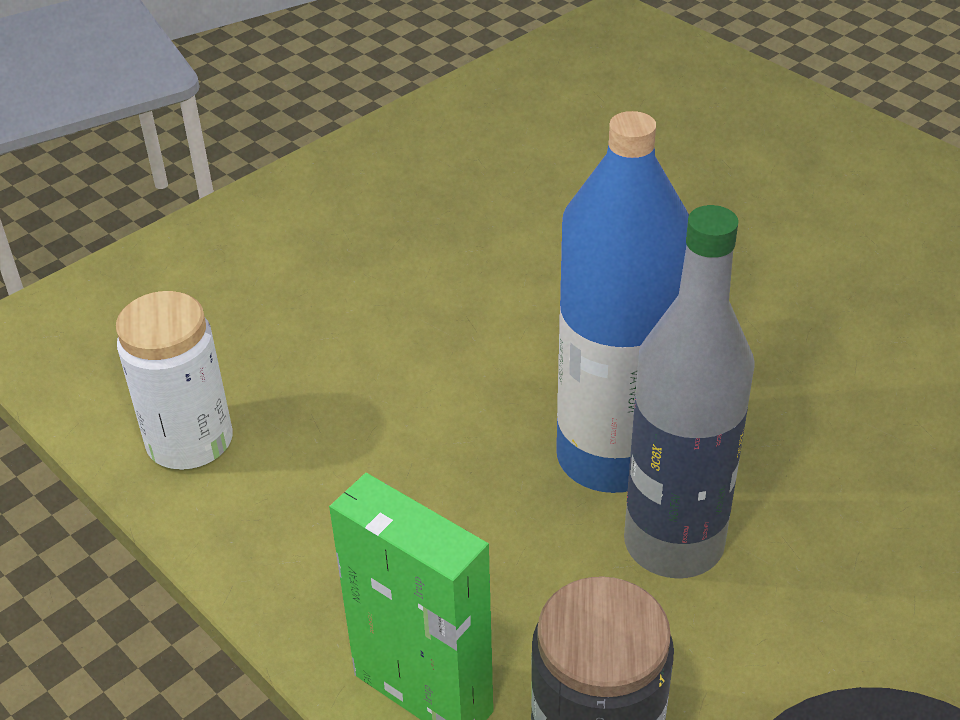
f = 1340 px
<question>Estimate how far pixel 55,315 lies from the bottle at pixel 613,298 in the physical scene. Use centimeters.</question>
<answer>56.5 cm</answer>
<question>Estimate how far pixel 700,555 lies from the box at pixel 415,602 in the physical scene. Use centimeters.</question>
<answer>25.7 cm</answer>
<question>Estimate how far the jar at pixel 601,654 lies from pixel 622,586 in the physical scene. Use centimeters.</question>
<answer>5.3 cm</answer>
<question>Estimate how far pixel 872,345 lies from pixel 55,380 in the physical scene. Use centimeters.</question>
<answer>70.7 cm</answer>
